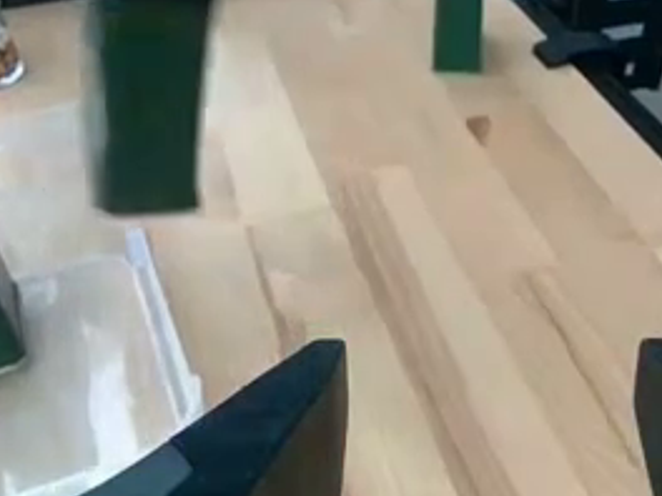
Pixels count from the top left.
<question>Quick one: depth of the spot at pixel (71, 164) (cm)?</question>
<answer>The spot at pixel (71, 164) sits about 47.8 centimeters away.</answer>
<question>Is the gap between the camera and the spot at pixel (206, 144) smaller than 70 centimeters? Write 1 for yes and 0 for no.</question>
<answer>1</answer>
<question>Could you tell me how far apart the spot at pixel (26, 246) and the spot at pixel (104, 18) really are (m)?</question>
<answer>0.248 meters or so.</answer>
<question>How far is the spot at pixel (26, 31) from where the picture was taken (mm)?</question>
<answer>604 millimeters, roughly.</answer>
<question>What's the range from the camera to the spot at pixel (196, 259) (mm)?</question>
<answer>Around 410 millimeters.</answer>
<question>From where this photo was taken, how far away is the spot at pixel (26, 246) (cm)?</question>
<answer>Depth: 42.6 centimeters.</answer>
